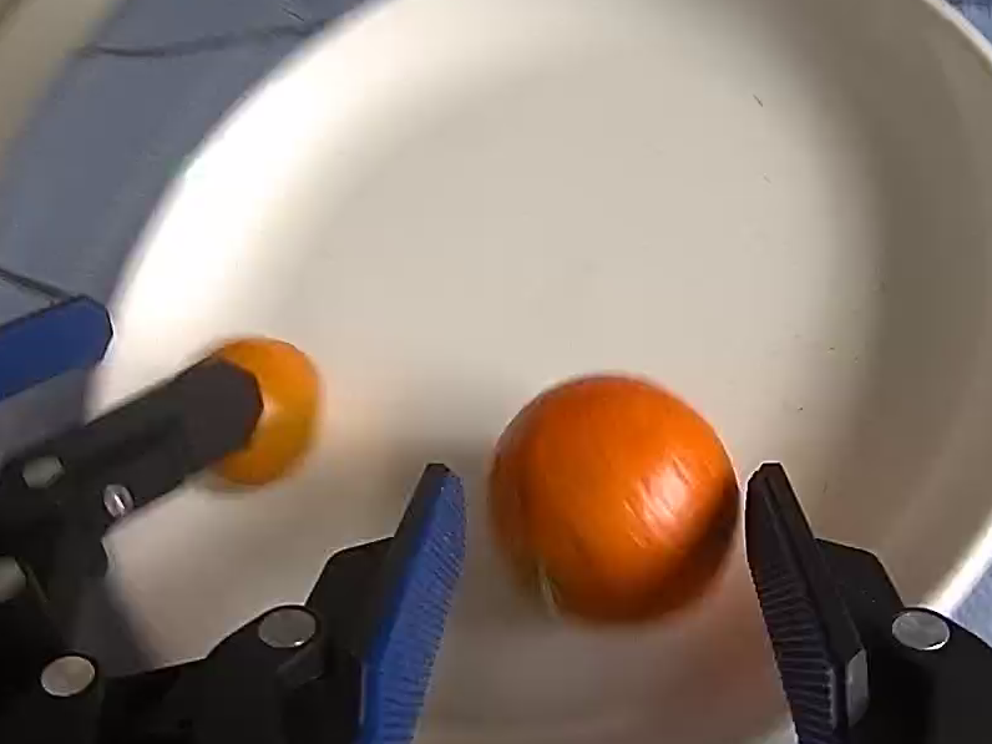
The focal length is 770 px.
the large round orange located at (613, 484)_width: 0.043 m
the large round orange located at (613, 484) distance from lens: 0.116 m
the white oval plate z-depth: 0.211 m
